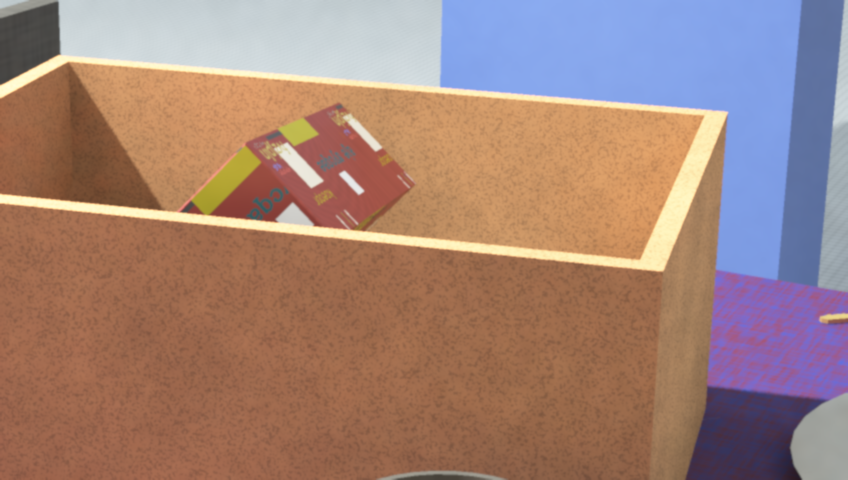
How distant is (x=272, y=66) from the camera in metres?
4.42

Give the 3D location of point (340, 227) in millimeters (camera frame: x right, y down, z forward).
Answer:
(-38, -6, 880)

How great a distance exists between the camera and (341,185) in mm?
927

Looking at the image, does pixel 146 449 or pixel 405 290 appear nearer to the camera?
pixel 405 290

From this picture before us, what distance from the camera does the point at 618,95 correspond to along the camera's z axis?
2621 millimetres

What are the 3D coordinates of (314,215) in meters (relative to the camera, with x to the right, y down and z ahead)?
(-0.049, -0.011, 0.865)

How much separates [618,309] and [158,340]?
0.670ft

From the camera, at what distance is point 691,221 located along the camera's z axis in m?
0.88

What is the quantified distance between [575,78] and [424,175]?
1606 millimetres

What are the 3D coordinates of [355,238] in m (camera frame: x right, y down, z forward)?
(-0.029, -0.001, 0.809)

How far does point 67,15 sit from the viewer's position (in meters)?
4.88

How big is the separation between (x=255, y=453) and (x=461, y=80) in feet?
6.22

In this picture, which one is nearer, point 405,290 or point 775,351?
point 405,290

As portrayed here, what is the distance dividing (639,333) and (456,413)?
88 millimetres

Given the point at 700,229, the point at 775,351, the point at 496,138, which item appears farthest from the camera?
the point at 775,351

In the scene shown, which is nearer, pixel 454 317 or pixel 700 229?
pixel 454 317

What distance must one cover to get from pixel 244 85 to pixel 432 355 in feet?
1.00

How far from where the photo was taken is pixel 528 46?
265.8cm

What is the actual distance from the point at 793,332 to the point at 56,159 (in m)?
0.46

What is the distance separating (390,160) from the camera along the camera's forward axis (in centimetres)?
102.3

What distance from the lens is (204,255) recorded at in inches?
32.58

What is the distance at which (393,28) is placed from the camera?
4819mm

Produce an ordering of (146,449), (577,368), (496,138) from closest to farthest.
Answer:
(577,368)
(146,449)
(496,138)
